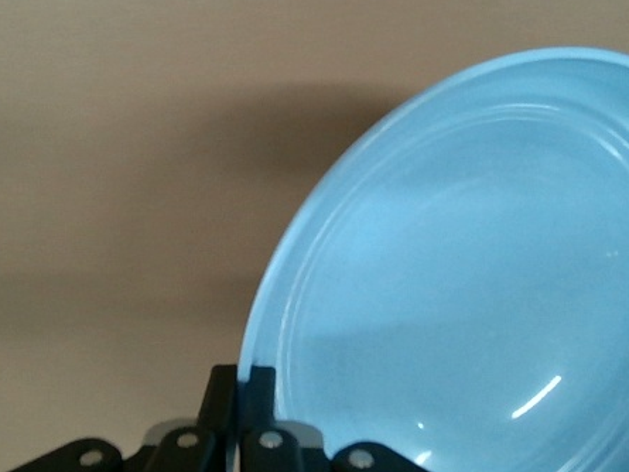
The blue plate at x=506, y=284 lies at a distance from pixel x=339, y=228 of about 2.4 inches.
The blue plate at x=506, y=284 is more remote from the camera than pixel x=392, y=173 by 1.0 inches.
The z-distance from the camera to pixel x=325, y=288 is 6.6 inches.
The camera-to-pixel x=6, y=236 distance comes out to 10.3 inches.
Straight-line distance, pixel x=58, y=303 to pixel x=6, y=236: 1.7 inches.
